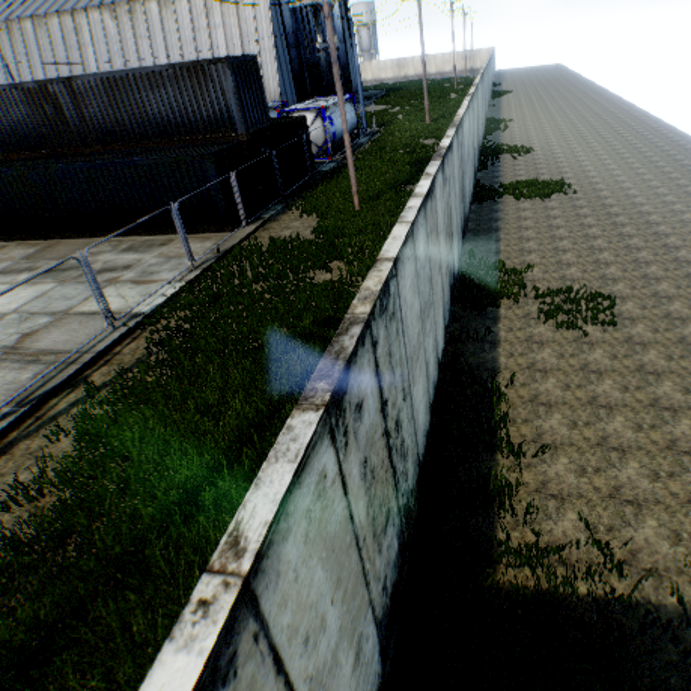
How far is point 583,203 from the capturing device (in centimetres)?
1651

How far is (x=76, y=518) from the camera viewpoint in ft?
24.7

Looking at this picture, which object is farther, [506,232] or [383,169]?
[383,169]

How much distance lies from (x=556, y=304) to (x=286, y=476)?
9.54 m

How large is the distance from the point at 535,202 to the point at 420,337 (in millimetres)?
13270

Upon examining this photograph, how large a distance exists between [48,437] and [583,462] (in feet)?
31.1

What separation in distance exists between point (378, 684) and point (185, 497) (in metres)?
3.99

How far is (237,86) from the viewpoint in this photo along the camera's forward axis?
18.6 m

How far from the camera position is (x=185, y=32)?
4094cm

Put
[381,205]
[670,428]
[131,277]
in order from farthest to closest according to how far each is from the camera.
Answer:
[381,205] → [131,277] → [670,428]

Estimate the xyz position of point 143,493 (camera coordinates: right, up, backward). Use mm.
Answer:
(-2970, -2171, -7867)

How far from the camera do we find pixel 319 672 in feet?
11.1

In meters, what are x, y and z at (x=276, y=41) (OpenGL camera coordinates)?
(-5.79, 26.07, -40.00)

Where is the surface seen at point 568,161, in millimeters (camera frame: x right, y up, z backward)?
(10839, 8933, -21632)

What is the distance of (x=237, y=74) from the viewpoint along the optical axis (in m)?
18.5

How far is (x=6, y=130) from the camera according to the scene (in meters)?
22.4

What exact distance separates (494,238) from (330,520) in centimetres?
1342

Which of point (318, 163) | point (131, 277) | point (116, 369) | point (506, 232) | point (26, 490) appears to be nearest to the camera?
point (26, 490)

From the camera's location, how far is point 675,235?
13.1m

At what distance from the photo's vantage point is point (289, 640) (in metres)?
2.92

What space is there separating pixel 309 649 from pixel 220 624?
3.97ft
